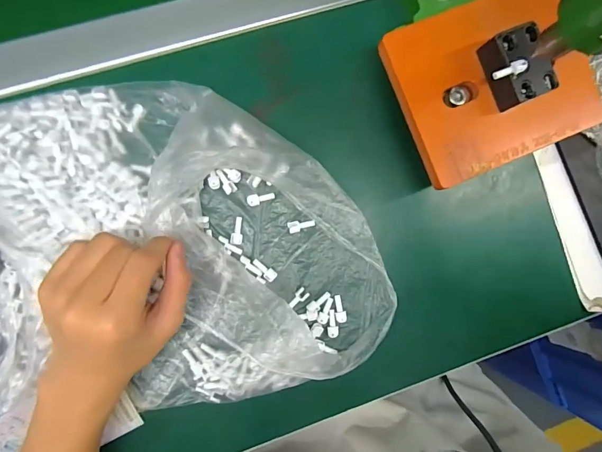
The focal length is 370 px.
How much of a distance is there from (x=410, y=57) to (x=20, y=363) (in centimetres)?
37.9

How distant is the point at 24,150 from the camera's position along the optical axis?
0.28 m

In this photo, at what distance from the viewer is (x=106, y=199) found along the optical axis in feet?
0.98

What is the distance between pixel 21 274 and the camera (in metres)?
0.27

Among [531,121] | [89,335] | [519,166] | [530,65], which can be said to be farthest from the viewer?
[519,166]

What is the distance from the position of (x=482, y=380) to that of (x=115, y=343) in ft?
1.35

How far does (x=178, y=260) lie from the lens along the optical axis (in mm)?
260

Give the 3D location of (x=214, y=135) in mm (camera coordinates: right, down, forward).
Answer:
(-73, -76, 313)

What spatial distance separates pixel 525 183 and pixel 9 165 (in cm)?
43.4

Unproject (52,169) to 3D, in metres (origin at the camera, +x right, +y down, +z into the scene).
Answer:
(-0.189, -0.043, 0.283)

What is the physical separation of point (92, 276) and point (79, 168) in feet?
0.35

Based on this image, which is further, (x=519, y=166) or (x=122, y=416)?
(x=519, y=166)

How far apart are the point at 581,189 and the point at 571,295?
101 millimetres

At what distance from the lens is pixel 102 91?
0.995 feet

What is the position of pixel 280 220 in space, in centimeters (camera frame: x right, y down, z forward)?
(-1.8, -0.5, 32.7)

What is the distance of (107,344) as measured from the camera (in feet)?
0.72

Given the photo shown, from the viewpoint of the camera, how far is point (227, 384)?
0.31 meters

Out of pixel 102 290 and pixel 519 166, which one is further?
pixel 519 166

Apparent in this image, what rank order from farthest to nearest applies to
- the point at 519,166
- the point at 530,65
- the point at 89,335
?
the point at 519,166 > the point at 530,65 > the point at 89,335

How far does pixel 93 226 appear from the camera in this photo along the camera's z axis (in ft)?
0.97

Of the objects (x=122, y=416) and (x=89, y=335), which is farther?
(x=122, y=416)

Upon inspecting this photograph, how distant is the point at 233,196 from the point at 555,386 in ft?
2.83

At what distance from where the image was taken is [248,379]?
0.32m
